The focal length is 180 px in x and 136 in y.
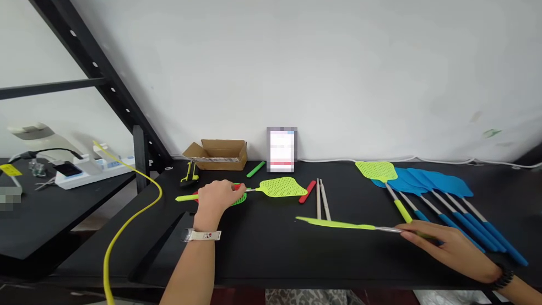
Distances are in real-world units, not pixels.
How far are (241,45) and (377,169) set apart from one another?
1.745 ft

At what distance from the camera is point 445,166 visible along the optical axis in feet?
1.805

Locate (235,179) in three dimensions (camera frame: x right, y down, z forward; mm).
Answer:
(-97, 99, 486)

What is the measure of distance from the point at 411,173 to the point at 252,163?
46.7 centimetres

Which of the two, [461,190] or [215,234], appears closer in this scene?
[215,234]

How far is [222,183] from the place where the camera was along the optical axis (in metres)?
0.353

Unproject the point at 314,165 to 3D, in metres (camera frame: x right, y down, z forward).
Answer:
(0.137, 0.056, 0.535)

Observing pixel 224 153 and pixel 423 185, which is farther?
pixel 224 153

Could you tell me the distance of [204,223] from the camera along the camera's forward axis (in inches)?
11.01

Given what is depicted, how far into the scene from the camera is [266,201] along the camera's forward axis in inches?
15.59

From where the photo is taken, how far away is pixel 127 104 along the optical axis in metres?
0.464

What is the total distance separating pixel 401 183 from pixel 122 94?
28.91 inches

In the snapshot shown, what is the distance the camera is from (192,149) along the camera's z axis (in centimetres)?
54.0

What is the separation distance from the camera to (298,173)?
0.499 metres

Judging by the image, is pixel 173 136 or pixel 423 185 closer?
pixel 423 185

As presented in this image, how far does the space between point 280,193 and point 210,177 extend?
0.721 feet

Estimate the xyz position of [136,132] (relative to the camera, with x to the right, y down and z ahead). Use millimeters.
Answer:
(-354, -68, 504)

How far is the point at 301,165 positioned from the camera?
0.544 meters

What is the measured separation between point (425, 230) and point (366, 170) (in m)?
0.270

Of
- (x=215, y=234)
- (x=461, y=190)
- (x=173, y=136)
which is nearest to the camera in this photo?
(x=215, y=234)

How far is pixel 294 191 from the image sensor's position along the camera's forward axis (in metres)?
0.397

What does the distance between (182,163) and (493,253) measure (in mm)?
760

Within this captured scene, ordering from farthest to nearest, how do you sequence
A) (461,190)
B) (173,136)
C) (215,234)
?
1. (173,136)
2. (461,190)
3. (215,234)
